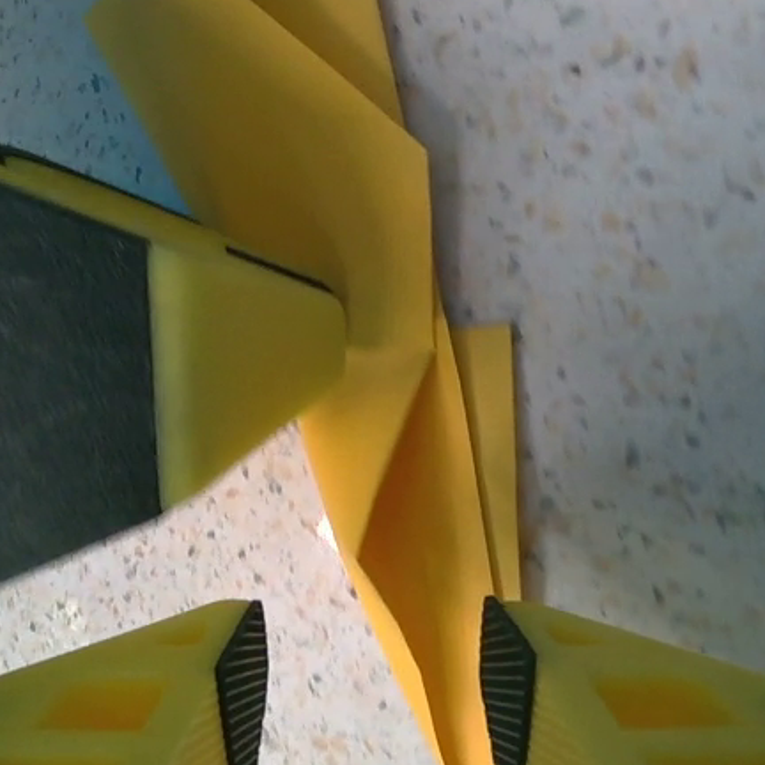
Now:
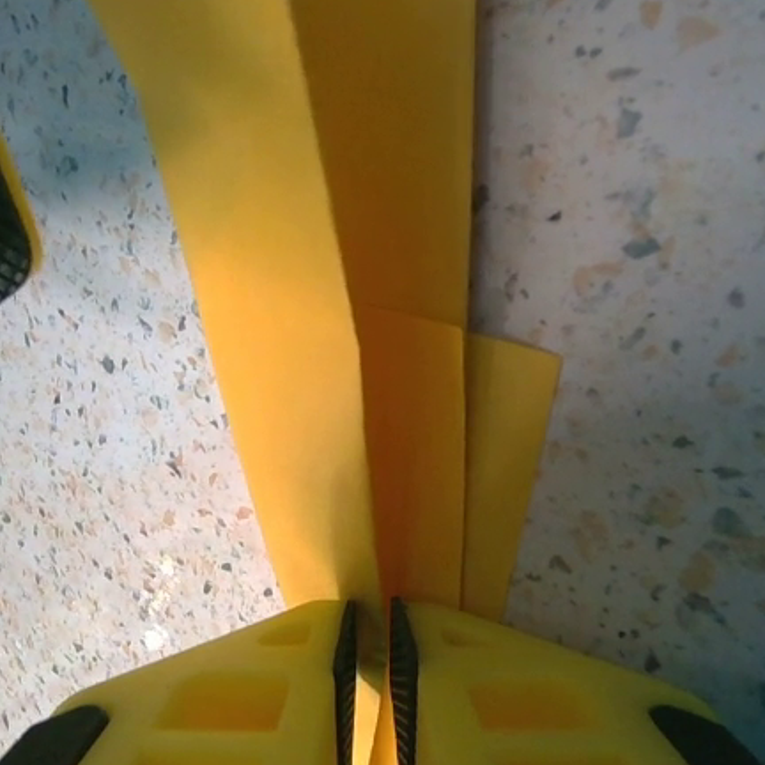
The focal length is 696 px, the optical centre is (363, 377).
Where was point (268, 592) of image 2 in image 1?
[242, 553]
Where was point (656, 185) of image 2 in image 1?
[525, 303]
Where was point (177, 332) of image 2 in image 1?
hidden
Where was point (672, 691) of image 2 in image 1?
on the gripper
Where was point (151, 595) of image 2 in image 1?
[140, 558]
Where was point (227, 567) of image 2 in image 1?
[211, 534]
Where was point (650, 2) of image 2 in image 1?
[530, 203]
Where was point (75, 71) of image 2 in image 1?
[149, 159]
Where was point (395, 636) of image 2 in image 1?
on the gripper
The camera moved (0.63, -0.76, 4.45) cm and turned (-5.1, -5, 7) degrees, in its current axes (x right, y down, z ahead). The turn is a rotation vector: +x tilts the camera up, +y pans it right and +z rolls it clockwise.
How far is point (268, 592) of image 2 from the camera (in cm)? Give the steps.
Match in image 1: (242, 553)
Lens distortion: small
Corrected for the turn = (242, 553) rotated by (5.1, 5, -7) degrees = (323, 496)
Parallax in y = 496 - 592 = -96 px
Pixels from centre = 496 - 377 = 119 px
Depth = (focal length × move down - pixels from centre × move ahead) / parallax = (696 × (-0.76) - 119 × 4.45) / (-96) = (-528.96 - 529.55) / (-96) = -1058.51 / (-96) = 11.0 cm
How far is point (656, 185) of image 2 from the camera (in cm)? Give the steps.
Match in image 1: (525, 303)
Lens distortion: small
Corrected for the turn = (525, 303) rotated by (5.1, 5, -7) degrees = (579, 213)
Parallax in x = 579 - 656 = -77 px
Pixels from centre = 579 - 363 = 216 px
Depth = (focal length × move right - pixels from centre × move ahead) / parallax = (696 × 0.63 - 216 × 4.45) / (-77) = (438.48 - 961.2) / (-77) = -522.72 / (-77) = 6.8 cm
